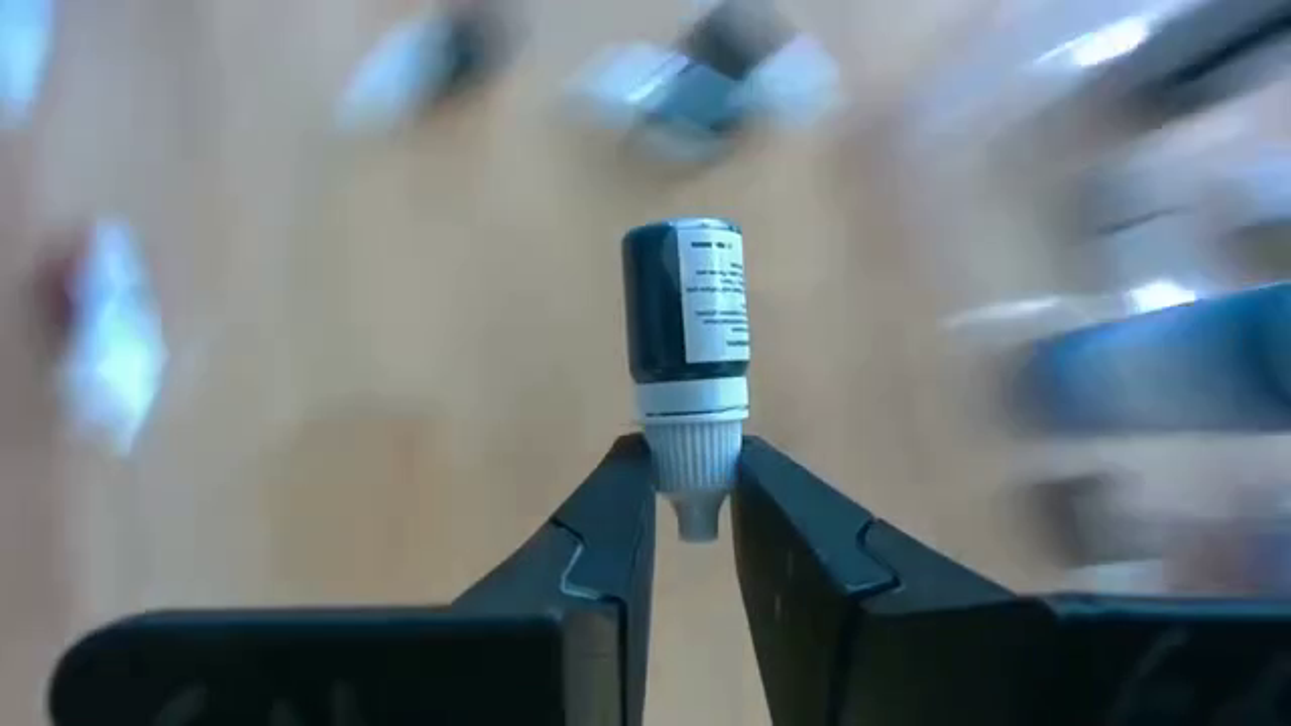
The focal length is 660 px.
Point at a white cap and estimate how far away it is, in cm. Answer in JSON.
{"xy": [692, 412], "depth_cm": 9.6}
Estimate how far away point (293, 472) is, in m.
0.174
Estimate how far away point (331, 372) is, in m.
0.180
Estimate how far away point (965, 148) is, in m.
0.223
